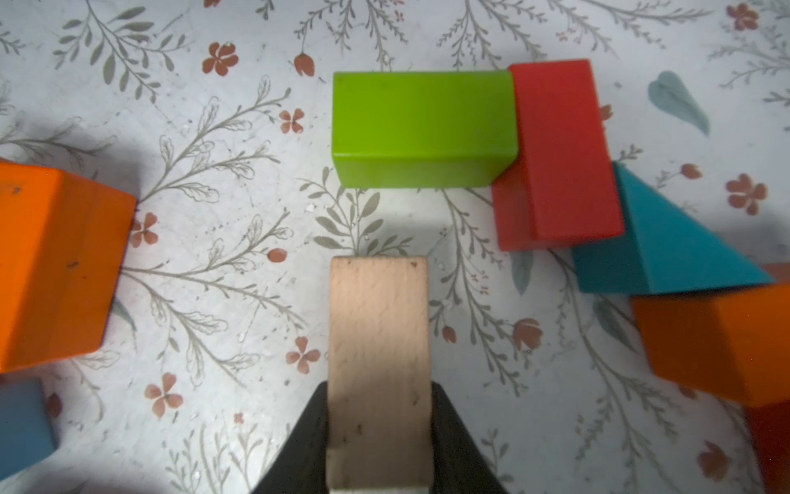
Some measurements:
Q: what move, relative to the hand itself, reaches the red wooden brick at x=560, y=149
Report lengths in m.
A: right by 0.057, up by 0.073 and forward by 0.031
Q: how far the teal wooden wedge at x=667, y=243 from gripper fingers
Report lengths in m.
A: 0.101
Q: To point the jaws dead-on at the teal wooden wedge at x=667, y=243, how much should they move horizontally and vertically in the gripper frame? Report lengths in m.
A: right by 0.087 and up by 0.049
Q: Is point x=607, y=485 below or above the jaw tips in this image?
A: below
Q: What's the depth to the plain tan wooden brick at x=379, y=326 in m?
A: 0.082
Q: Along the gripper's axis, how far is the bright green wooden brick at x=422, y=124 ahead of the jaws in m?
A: 0.034
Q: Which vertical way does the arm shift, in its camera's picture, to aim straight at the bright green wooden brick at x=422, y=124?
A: up
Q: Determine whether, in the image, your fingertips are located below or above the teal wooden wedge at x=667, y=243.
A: below
